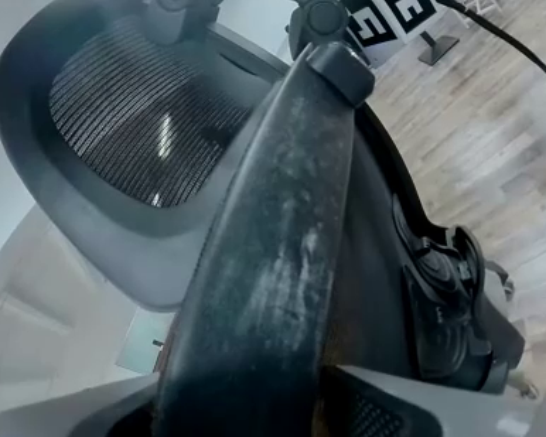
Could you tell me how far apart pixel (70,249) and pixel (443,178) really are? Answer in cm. 537.3 cm or so.
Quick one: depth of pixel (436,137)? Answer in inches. Approximately 50.9 in.
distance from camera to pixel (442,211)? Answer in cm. Somewhere near 102.8 cm.
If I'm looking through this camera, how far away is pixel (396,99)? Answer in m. Looks like 1.968 m.
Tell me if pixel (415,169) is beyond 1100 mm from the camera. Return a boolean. True
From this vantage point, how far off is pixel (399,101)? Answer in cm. Maybe 190.5 cm.
